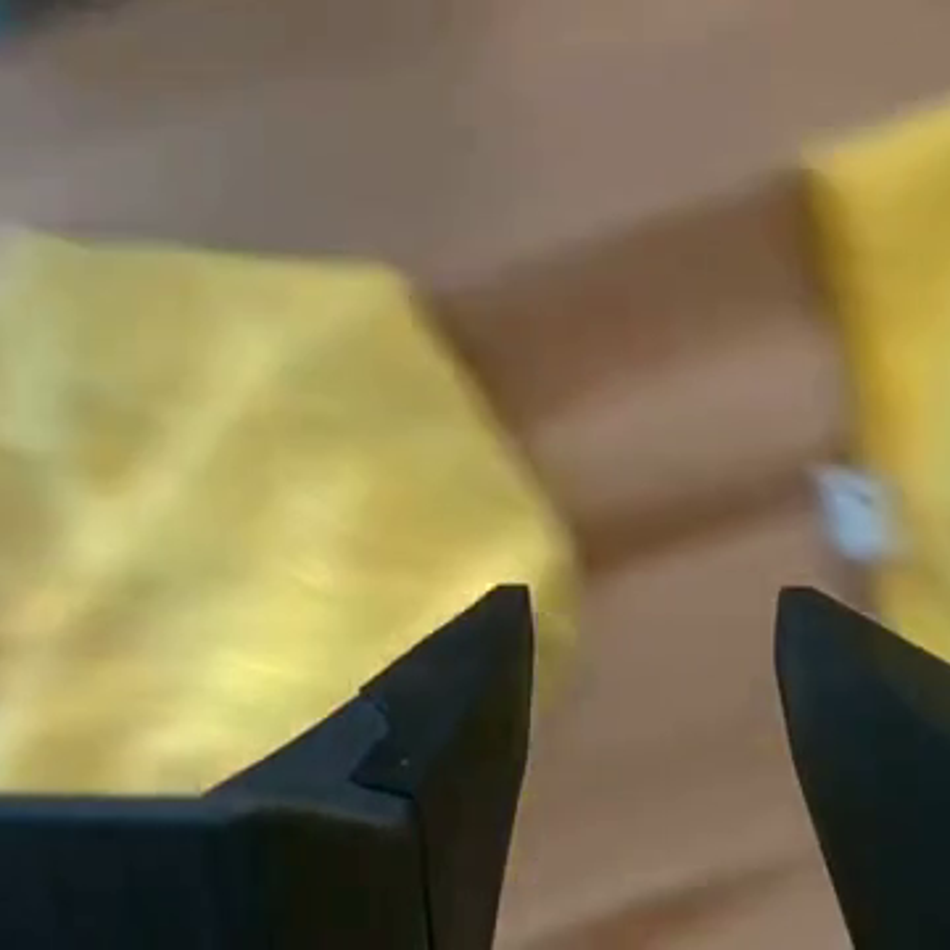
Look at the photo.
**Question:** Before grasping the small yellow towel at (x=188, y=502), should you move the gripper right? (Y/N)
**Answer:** N

